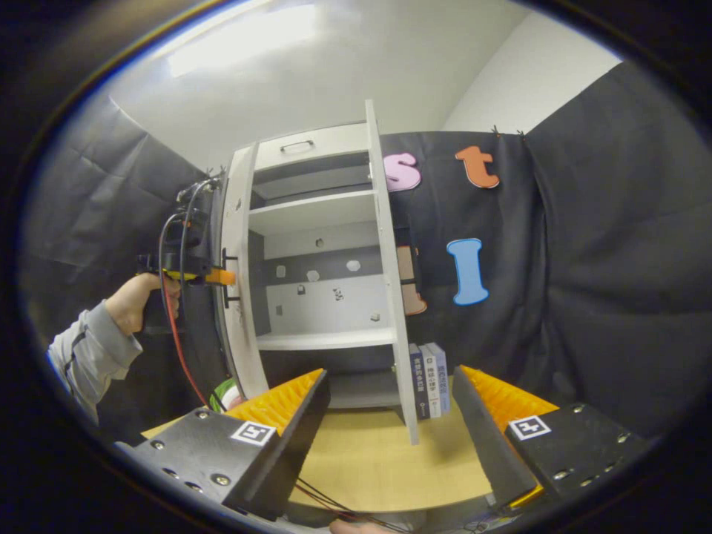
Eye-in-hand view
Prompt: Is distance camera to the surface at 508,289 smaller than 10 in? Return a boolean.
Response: false

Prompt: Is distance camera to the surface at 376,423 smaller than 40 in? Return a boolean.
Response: true

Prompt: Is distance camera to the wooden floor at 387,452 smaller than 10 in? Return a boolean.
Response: false

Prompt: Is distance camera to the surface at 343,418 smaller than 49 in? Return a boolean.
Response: true

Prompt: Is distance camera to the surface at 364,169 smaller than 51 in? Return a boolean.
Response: true

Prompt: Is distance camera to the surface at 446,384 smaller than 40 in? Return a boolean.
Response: true

